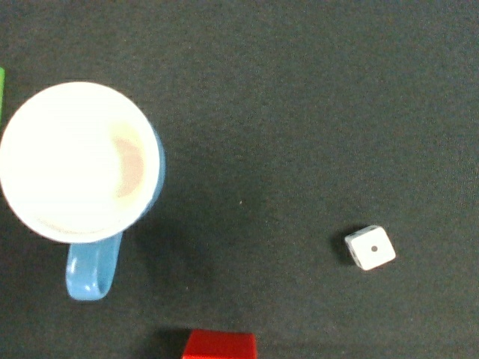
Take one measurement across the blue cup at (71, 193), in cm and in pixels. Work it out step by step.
Actual span ~ 6.1 cm
Endpoints: (25, 225), (157, 136)
Span in the image = sqrt((157 - 25)**2 + (225 - 136)**2) = 159 px
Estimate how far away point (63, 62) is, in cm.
23.2
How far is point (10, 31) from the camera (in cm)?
23.3
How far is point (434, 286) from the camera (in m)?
0.227
